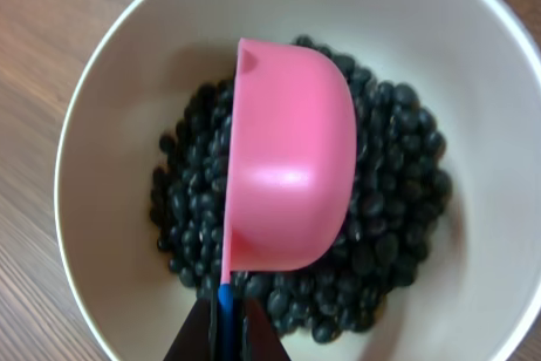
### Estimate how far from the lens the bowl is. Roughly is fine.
5 inches

